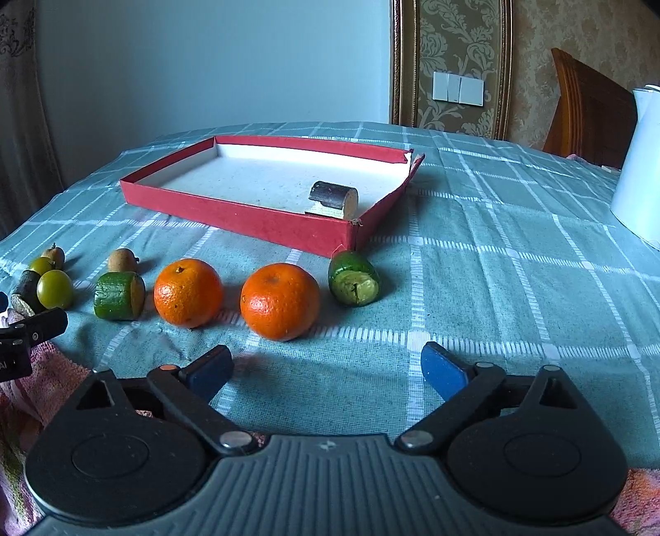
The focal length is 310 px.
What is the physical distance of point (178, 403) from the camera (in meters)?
0.068

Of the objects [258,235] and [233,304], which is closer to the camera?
[233,304]

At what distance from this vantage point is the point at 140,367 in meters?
0.148

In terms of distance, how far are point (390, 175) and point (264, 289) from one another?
9.93 inches

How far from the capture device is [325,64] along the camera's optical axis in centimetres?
75.6

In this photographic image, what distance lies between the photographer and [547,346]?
153mm

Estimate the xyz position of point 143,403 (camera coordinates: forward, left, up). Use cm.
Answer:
(7.7, 5.7, -3.9)

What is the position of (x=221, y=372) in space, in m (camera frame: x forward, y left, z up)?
(0.122, 0.045, -0.042)

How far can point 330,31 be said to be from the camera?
69.1 cm

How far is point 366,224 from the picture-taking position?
0.222 meters

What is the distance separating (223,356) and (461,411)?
9.7 centimetres

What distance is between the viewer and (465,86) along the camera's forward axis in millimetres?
732

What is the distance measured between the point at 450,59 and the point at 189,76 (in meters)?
0.782

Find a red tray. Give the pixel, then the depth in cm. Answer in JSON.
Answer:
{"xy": [247, 214], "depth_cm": 23.2}

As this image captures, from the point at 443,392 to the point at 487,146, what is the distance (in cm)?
57.8

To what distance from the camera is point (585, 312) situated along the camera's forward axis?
0.562ft

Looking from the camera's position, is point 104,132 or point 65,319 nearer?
point 65,319

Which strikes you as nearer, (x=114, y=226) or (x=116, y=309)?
(x=116, y=309)

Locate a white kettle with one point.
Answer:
(639, 164)
